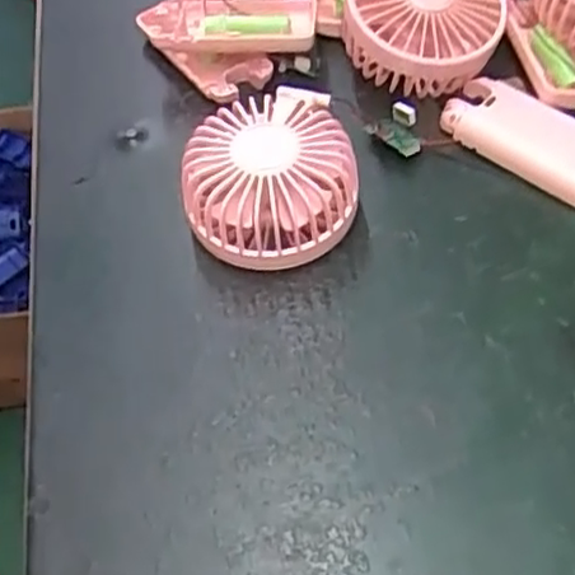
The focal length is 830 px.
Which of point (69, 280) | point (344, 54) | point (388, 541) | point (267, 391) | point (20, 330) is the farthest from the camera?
point (20, 330)

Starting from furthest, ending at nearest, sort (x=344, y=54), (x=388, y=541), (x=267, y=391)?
(x=344, y=54), (x=267, y=391), (x=388, y=541)

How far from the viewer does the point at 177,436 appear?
367 mm

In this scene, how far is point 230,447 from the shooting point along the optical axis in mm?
363

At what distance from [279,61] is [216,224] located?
0.126 meters

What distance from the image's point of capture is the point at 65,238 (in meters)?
0.440

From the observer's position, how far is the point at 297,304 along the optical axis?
403 mm

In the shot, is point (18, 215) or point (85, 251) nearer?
point (85, 251)

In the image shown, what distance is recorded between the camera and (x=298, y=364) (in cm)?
38.5

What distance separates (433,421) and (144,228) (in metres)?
0.184

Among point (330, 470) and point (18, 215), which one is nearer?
point (330, 470)

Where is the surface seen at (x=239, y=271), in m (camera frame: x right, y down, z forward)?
(-0.024, -0.008, 0.415)

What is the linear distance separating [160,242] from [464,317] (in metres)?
0.161

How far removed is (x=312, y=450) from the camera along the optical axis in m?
0.360

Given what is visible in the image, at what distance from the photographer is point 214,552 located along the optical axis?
0.341 m

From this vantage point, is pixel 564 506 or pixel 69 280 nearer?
pixel 564 506

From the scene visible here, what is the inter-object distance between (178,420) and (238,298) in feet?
0.234

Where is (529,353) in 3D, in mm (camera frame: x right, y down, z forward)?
(111, 30, 379)

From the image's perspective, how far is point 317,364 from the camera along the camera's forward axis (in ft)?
1.257

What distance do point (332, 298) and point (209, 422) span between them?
0.086 metres

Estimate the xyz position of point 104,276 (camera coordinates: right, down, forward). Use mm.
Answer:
(-94, -6, 424)

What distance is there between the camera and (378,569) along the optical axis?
332mm

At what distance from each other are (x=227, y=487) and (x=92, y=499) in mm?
58
